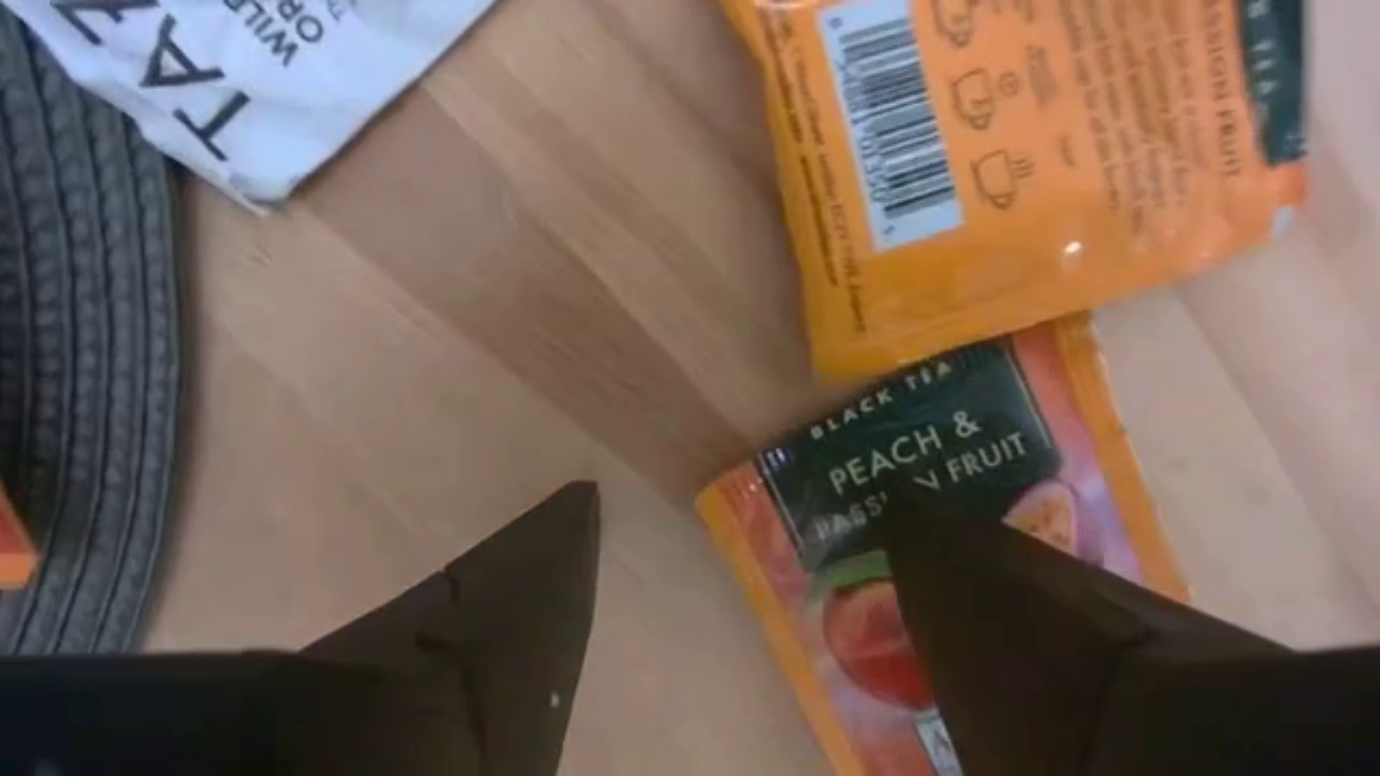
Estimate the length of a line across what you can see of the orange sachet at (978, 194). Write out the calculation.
Physical size ≈ 7.6 cm
Endpoints: (781, 194), (1301, 194)
Apparent size = 1301 − 781 = 520 px
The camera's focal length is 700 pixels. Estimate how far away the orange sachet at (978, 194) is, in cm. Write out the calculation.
Distance = focal length × physical size / apparent size = 700 × 7.6 / 520 = 10.2 cm
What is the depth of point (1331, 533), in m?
0.115
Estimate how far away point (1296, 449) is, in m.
0.110
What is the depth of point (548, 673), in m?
0.077
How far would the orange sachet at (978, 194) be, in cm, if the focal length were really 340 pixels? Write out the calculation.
Distance = focal length × physical size / apparent size = 340 × 7.6 / 520 = 5.0 cm
